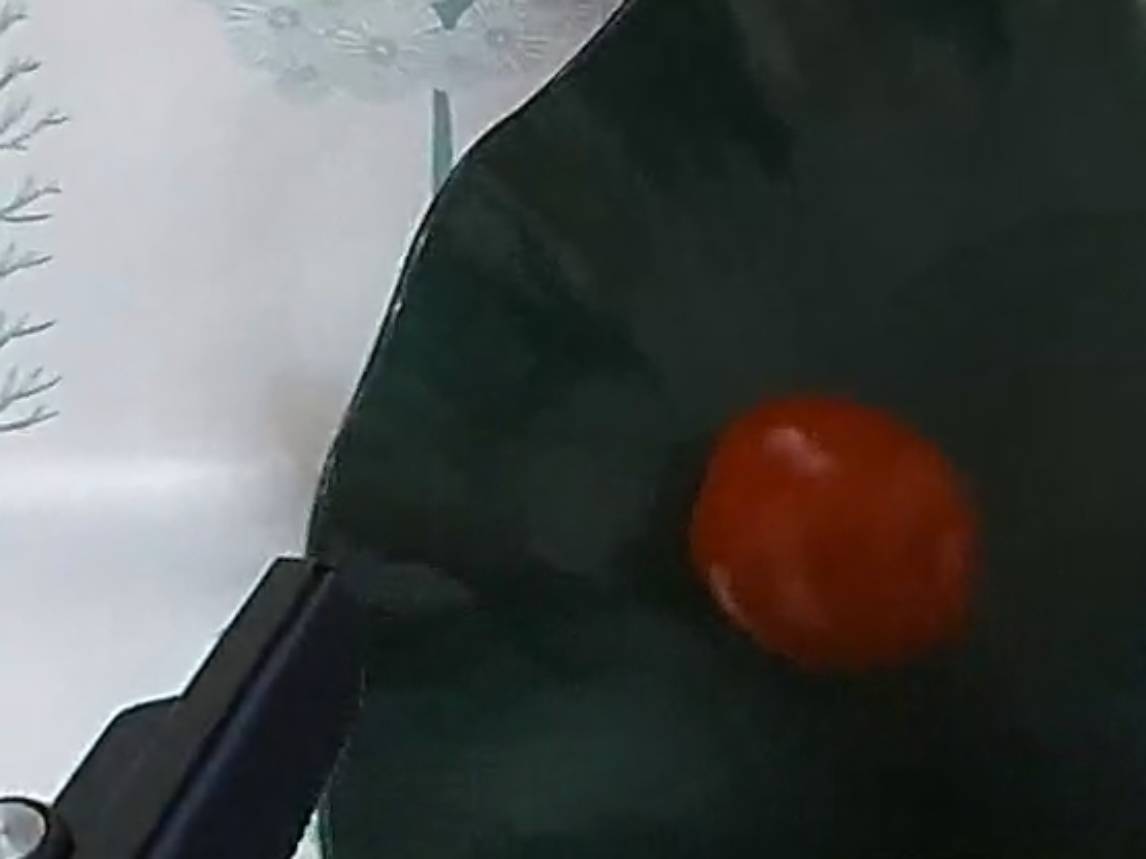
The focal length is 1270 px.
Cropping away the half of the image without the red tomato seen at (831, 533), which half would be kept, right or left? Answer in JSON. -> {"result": "right"}
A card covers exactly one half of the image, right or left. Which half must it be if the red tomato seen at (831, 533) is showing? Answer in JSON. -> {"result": "left"}
